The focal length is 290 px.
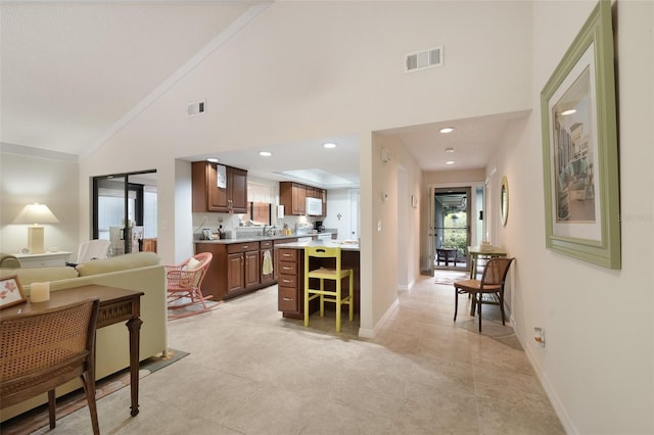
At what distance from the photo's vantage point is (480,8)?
255cm

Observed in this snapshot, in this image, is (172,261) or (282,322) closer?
(282,322)

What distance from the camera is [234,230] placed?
534 cm

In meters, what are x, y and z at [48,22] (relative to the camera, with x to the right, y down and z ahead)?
(-3.03, -2.12, 3.15)

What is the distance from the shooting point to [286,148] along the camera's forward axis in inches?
148

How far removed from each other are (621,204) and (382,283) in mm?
2429

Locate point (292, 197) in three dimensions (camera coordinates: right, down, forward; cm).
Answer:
(-81, -47, 688)

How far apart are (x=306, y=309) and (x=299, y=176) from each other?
13.0 ft

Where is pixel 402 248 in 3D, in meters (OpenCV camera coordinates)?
(1.27, 0.53, 4.88)

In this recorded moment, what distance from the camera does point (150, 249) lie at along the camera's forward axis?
5508 mm

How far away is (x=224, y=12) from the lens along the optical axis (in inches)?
140

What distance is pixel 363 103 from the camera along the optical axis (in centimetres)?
304

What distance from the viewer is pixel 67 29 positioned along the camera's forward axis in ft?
10.6

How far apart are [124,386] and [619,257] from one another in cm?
306

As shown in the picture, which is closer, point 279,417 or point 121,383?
point 279,417

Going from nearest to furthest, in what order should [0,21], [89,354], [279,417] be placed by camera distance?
1. [89,354]
2. [279,417]
3. [0,21]

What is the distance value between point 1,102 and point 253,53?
11.2 feet

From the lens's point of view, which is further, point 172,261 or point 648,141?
point 172,261

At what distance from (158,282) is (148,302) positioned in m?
0.19

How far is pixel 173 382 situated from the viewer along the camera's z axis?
2.20 meters

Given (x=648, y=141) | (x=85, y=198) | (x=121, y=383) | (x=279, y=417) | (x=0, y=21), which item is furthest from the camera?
(x=85, y=198)

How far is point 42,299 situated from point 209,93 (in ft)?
10.7

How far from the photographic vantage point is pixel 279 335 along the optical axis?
10.2 ft
